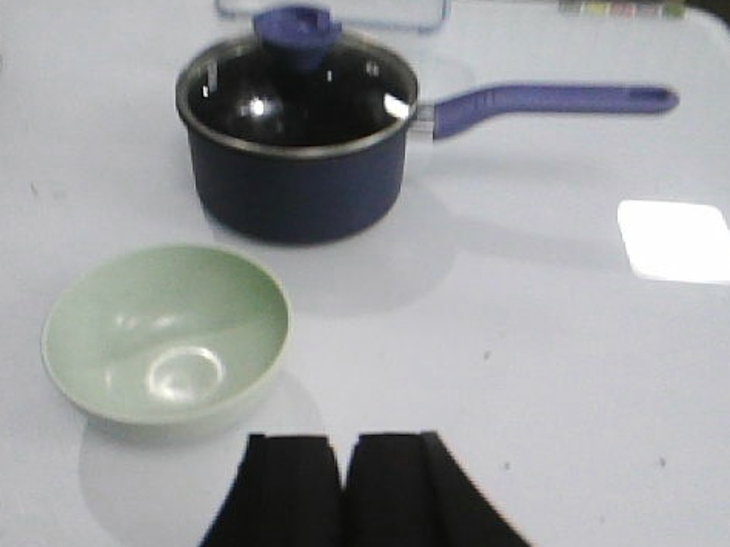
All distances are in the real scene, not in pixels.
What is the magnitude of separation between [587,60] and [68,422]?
23.71 inches

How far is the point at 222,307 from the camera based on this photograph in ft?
1.60

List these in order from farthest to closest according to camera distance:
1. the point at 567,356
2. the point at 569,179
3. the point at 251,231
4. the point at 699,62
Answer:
the point at 699,62
the point at 569,179
the point at 251,231
the point at 567,356

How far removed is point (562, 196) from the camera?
0.61 m

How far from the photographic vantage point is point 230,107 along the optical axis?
20.32 inches

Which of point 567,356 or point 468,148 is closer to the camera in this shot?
point 567,356

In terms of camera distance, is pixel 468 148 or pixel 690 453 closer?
pixel 690 453

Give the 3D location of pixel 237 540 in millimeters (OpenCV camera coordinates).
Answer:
(-15, 31, 88)

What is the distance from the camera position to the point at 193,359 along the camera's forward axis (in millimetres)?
474

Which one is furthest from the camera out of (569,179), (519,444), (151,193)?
(569,179)

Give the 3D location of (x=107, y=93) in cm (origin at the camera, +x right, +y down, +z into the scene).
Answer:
(-23.3, -16.2, 67.9)

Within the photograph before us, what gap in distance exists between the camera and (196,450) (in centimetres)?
42.8

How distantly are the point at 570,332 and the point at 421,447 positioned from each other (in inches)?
16.52

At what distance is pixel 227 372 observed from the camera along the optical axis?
0.47m

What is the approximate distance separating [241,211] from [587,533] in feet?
0.99

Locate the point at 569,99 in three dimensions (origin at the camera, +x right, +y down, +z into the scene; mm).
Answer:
(140, -120, 535)

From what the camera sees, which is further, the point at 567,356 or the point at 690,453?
the point at 567,356

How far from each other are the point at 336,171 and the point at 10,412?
0.25 metres

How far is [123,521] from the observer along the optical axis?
39.4 centimetres

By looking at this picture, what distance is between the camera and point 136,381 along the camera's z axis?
459mm

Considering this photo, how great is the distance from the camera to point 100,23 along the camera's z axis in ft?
2.53

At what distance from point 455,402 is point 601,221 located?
21.8cm

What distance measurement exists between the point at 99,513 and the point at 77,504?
0.01 m
